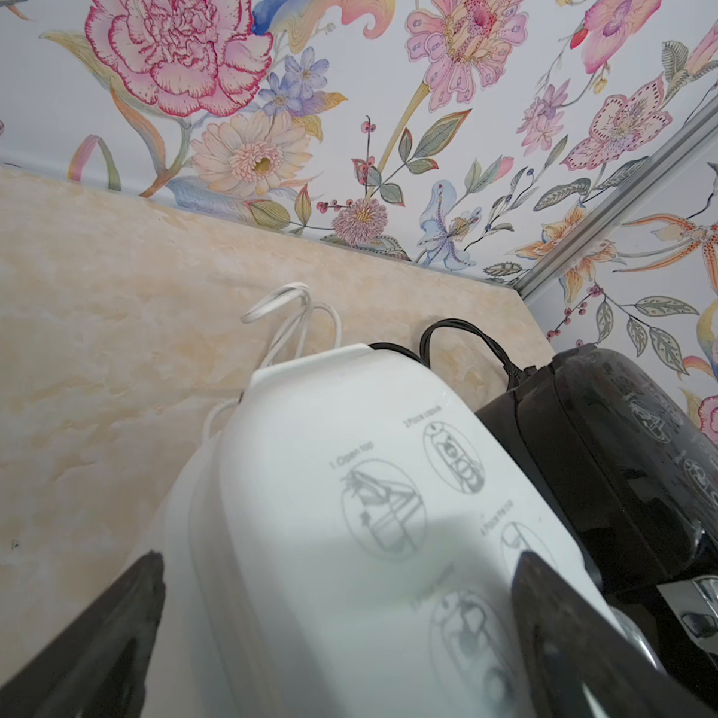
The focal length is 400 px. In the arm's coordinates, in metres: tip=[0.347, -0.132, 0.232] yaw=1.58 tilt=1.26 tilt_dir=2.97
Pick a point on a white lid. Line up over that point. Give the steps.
White lid: pixel (349, 473)
Where the gripper would land: (341, 578)
Gap right in the image ≈ -0.006 m
Gap up in the image ≈ 0.017 m
Image right, in the arm's axes = (cos(yaw), sin(yaw)) = (cos(1.58), sin(1.58)) = (-0.009, 1.000)
Image up, in the arm's axes = (-sin(yaw), cos(yaw)) = (-1.000, -0.009)
Move = gap right × image right + gap up × image up = -0.006 × (-0.009, 1.000) + 0.017 × (-1.000, -0.009) = (-0.017, -0.006) m
Goal = tip + move = (0.347, -0.132) + (-0.017, -0.006) = (0.330, -0.138) m
Distance to move = √((-0.017)² + (-0.006)²) = 0.018 m
Lined up already (within 0.02 m)? 0.018 < 0.02, so yes
